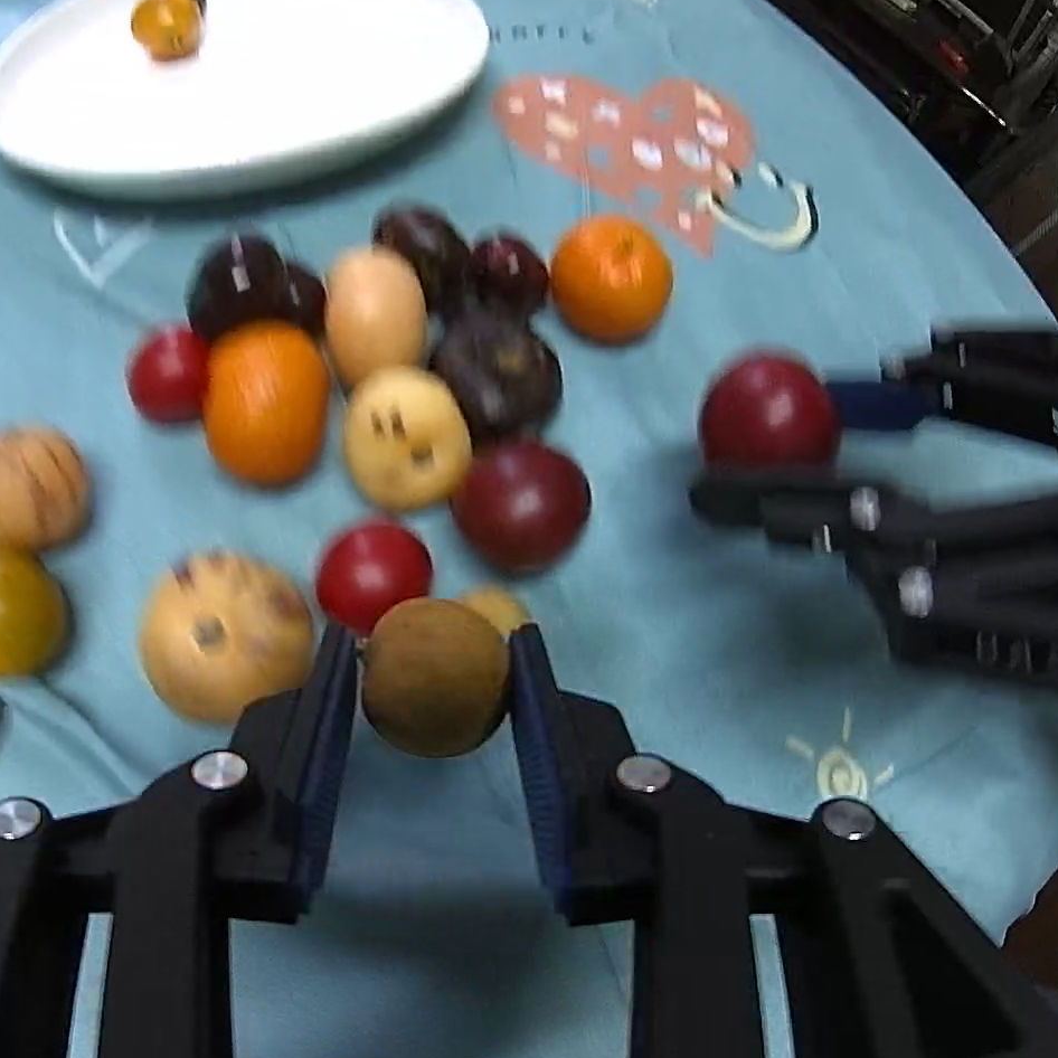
What's the depth to the small brown fruit at pixel (435, 678)? Give it in centimeters. No need to be exact. Spell it out. Answer: eleven centimetres
I'm wondering whether the small brown fruit at pixel (435, 678) is less wide than 6 centimetres. Answer: yes
